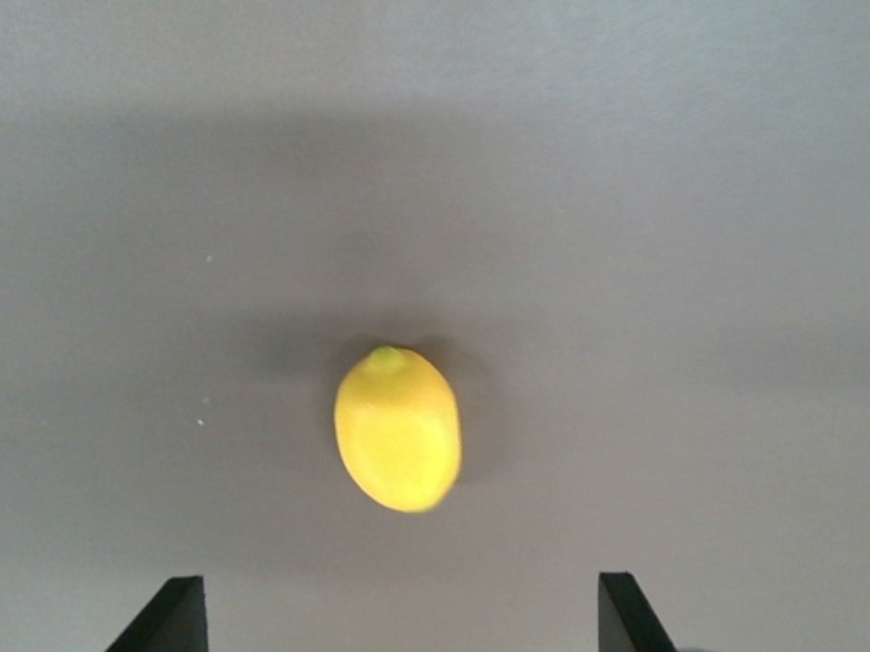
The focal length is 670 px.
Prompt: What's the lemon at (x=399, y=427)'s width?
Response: approx. 6.3 cm

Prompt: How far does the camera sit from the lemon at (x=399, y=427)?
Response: approx. 31.8 cm

